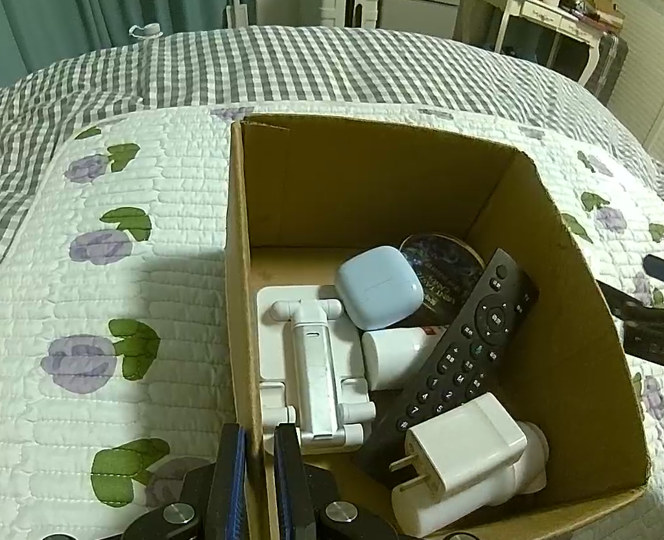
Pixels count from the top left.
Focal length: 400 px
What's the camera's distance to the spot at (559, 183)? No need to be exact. 41 cm.
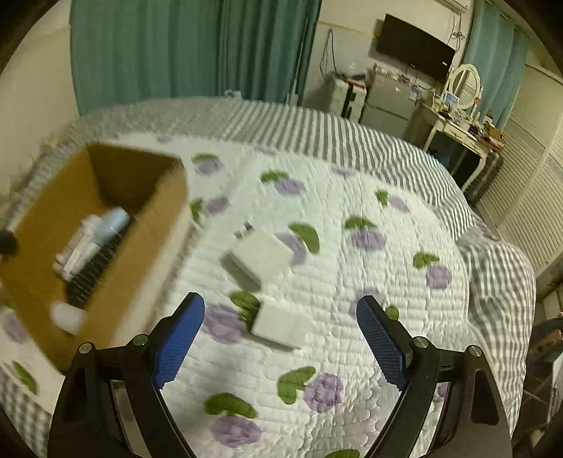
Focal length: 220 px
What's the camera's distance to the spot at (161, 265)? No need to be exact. 19 cm.
